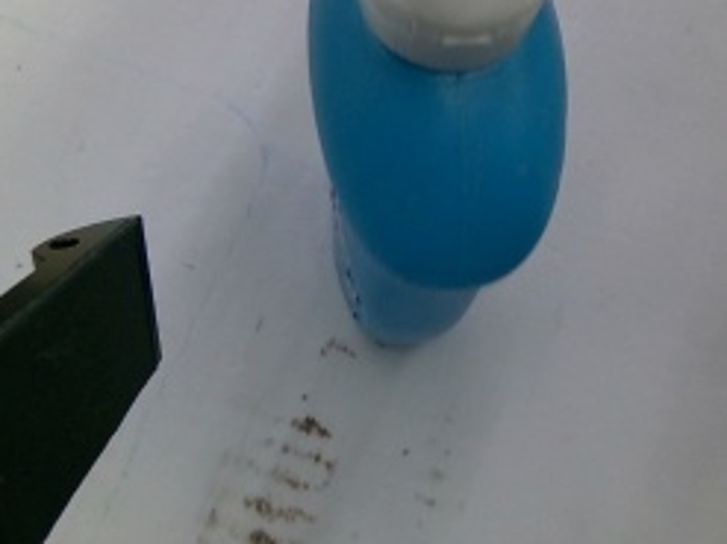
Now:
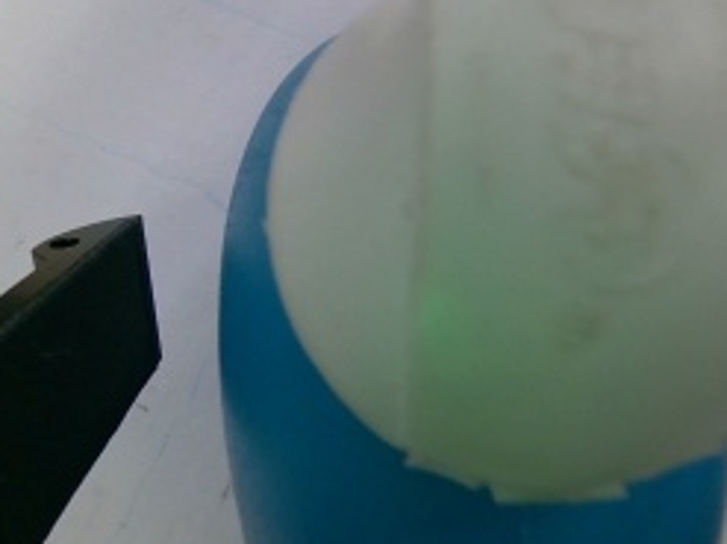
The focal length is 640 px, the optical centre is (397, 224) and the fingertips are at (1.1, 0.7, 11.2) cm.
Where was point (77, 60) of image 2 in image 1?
[116, 4]
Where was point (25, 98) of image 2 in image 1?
[75, 35]
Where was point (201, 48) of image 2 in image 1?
out of view
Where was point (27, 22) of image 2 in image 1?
out of view
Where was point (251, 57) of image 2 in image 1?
out of view
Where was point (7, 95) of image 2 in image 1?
[60, 33]
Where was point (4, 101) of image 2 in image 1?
[58, 38]
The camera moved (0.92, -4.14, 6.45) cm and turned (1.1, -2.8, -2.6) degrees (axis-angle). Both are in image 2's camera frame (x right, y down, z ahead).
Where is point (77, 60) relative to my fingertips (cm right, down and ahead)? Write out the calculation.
Same point in image 1: (116, 4)
Lens distortion: small
With the camera's turn undone = (116, 4) rotated by (-1.1, 2.8, 2.6) degrees = (164, 10)
Disparity in x = 164 - 77 = 87 px
Pixels from centre = 164 - 397 = -233 px
Depth = (focal length × move right - pixels from centre × move ahead) / disparity = (640 × 0.92 - (-233) × 6.45) / 87 = (588.8 - (-1502.85)) / 87 = 2091.65 / 87 = 24.0 cm
Right of the camera = (x - centre x) × depth / focal length = (77 - 397) × 24.0 / 640 = -12.0 cm
Down from the camera = (y - centre y) × depth / focal length = (60 - 224) × 24.0 / 640 = -6.2 cm
Offset = (right, down, depth) - fingertips = (-12.0, -6.2, 24.0) - (1.1, 0.7, 11.2) = (-13.1, -6.9, 12.8) cm
If I closed now, would that point be between the fingertips? no
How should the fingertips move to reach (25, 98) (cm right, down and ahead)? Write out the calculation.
Same point in image 1: (75, 35)
Lens distortion: small
With the camera's turn undone = (75, 35) rotated by (-1.1, 2.8, 2.6) degrees = (123, 39)
Disparity in x = 123 - 25 = 98 px
Pixels from centre = 123 - 397 = -274 px
Depth = (focal length × move right - pixels from centre × move ahead) / disparity = (640 × 0.92 - (-274) × 6.45) / 98 = (588.8 - (-1767.3)) / 98 = 2356.1 / 98 = 24.0 cm
Right of the camera ≈ -14.1 cm
Down from the camera ≈ -4.8 cm
Offset = (right, down, depth) - fingertips = (-14.1, -4.8, 24.0) - (1.1, 0.7, 11.2) = (-15.2, -5.5, 12.8) cm
If I closed now, would that point be between the fingertips? no
